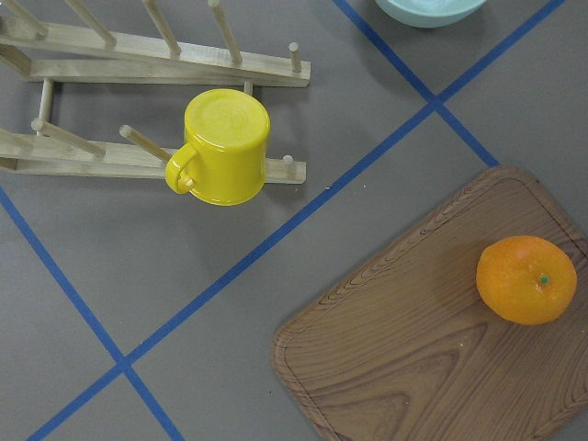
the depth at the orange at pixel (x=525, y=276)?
332 mm
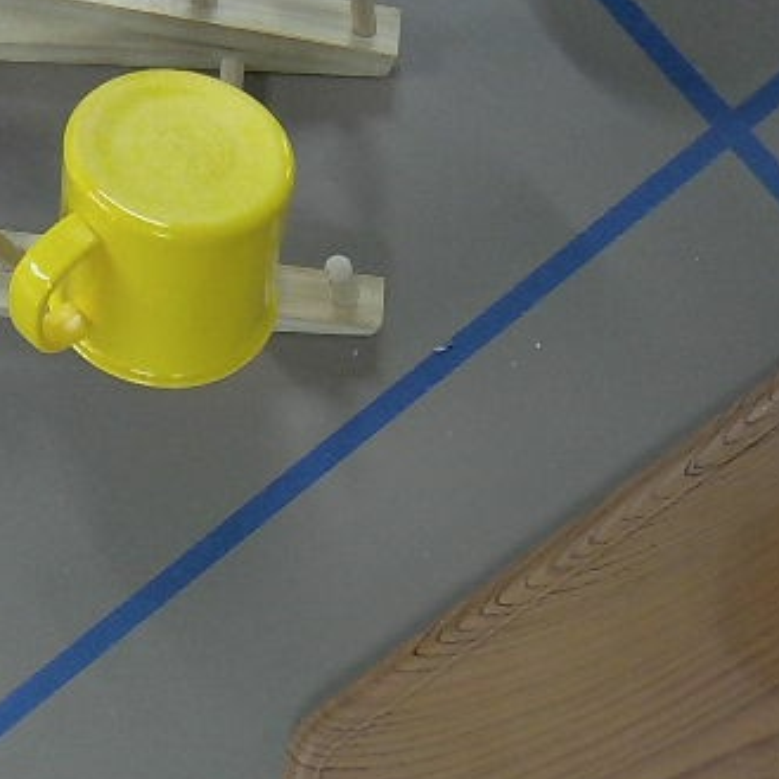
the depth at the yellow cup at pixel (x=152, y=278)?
311 mm
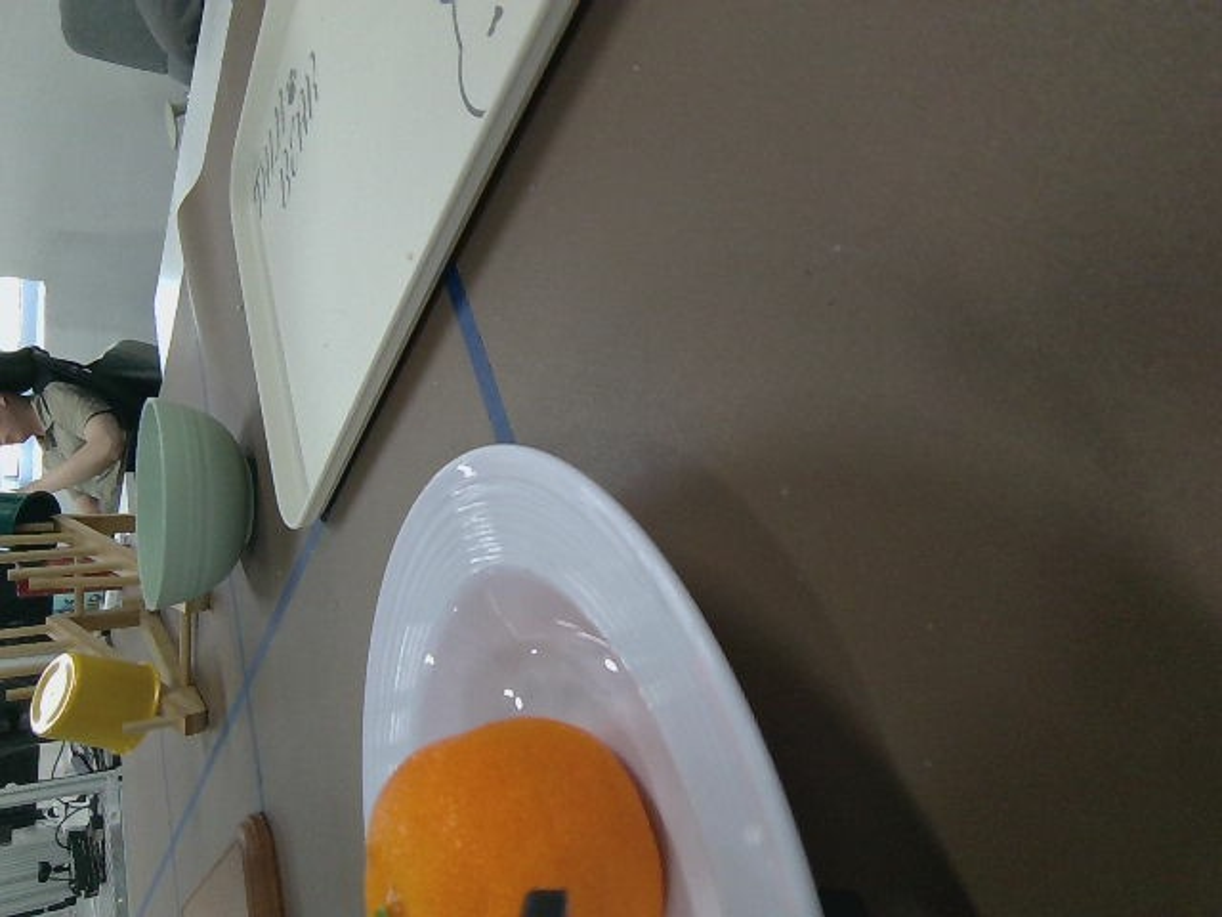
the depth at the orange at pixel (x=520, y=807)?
182 mm
